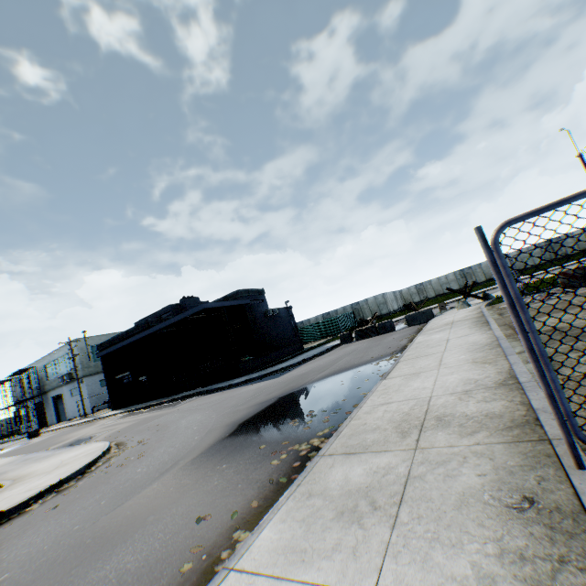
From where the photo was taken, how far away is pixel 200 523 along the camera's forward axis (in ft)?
12.8

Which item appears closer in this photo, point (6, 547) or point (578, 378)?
point (578, 378)

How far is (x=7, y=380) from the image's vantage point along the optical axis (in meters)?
46.7

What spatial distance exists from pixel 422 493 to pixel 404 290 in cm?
5120

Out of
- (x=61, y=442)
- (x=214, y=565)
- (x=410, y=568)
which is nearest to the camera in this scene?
(x=410, y=568)

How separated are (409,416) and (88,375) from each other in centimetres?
4529

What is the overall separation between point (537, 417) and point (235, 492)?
4.19m

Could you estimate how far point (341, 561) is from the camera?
7.52 feet

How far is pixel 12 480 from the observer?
1019cm

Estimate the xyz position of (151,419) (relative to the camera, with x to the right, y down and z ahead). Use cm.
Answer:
(-759, 681, 1573)

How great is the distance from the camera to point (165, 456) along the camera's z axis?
25.3 feet

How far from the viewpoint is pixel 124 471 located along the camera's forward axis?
7.58m

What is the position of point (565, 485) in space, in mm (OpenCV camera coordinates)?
(2163, 1530, 2326)

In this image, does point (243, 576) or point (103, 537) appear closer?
point (243, 576)

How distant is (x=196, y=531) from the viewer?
12.3 feet

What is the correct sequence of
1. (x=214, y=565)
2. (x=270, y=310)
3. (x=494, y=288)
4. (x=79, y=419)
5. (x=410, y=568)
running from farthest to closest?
(x=79, y=419), (x=494, y=288), (x=270, y=310), (x=214, y=565), (x=410, y=568)

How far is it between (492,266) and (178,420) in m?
13.4

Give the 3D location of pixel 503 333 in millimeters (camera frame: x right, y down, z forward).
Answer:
(5945, 1153, 8289)

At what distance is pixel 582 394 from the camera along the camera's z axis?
11.9ft

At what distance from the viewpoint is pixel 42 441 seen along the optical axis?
23.8 m

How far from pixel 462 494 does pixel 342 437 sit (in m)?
2.27

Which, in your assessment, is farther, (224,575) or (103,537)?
(103,537)

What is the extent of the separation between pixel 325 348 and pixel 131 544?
19.5m
